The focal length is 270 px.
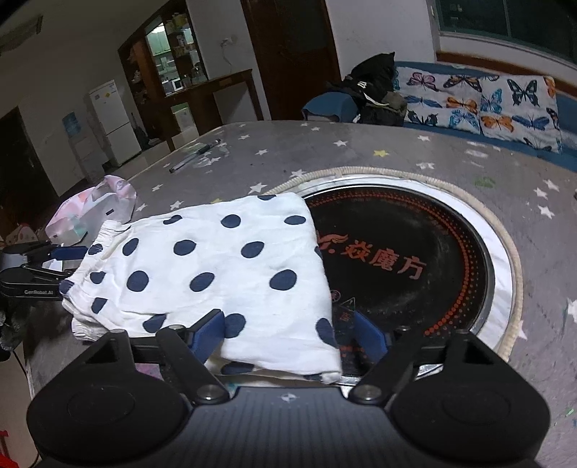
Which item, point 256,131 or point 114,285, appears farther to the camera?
point 256,131

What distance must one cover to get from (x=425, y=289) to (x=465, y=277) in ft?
0.126

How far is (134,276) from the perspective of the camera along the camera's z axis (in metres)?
0.187

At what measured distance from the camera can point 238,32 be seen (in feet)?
6.506

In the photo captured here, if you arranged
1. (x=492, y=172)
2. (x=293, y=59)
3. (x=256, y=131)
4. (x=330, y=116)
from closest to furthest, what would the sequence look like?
(x=492, y=172) < (x=256, y=131) < (x=330, y=116) < (x=293, y=59)

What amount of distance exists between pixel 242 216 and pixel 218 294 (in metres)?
0.083

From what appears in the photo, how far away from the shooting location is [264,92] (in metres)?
2.377

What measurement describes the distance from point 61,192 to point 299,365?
4806 millimetres

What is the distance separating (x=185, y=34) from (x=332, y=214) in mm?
3605

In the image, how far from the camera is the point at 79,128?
9.646 ft

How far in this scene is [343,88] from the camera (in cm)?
136.5

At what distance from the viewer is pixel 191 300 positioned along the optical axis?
170 millimetres

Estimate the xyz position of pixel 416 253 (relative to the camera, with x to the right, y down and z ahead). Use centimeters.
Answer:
(11.1, 0.5, 21.3)

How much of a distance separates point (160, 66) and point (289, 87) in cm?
281.6

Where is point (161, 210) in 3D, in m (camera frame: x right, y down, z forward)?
(-0.190, -0.058, 0.373)

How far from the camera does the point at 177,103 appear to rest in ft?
6.897

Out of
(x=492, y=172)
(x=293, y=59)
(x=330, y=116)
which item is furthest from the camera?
(x=293, y=59)

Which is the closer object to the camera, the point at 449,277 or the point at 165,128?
the point at 449,277

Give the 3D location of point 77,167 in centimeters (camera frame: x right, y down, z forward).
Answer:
(-341.9, -132.6, 323.2)

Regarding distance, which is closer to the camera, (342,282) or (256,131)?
(342,282)

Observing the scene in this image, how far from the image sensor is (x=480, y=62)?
4.178 feet

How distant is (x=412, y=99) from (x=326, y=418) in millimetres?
1814

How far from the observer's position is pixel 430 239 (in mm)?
222
